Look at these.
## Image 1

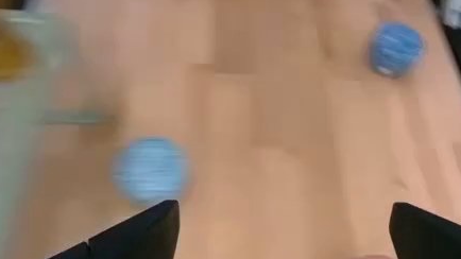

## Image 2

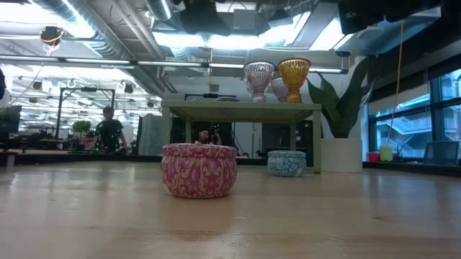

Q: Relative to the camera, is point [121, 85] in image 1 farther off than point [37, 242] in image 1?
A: yes
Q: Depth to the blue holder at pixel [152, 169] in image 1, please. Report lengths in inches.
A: 12.2 inches
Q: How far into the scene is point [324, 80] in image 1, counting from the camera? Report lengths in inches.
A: 16.7 inches
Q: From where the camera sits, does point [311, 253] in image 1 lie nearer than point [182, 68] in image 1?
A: yes
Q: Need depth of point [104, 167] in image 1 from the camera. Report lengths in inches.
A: 13.9 inches
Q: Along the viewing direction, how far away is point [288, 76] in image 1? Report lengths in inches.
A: 16.7 inches
